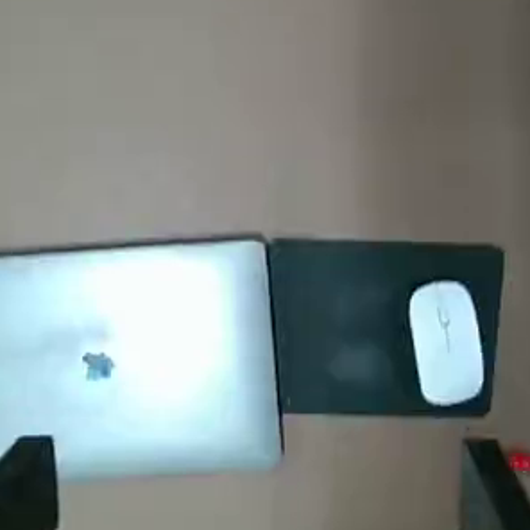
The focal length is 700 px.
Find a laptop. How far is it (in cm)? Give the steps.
Location: (128, 351)
Opposite edges: (92, 252), (105, 475)
Size in the image = √((105 − 92)² + (475 − 252)²) = 223 px
Actual size ≈ 21.0 cm
Distance from the camera = focal length × actual size ÷ size in the image = 700 × 21.0 ÷ 223 = 65.9 cm
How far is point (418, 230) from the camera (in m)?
0.61
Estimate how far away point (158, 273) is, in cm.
60.4
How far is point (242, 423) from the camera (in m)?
0.63
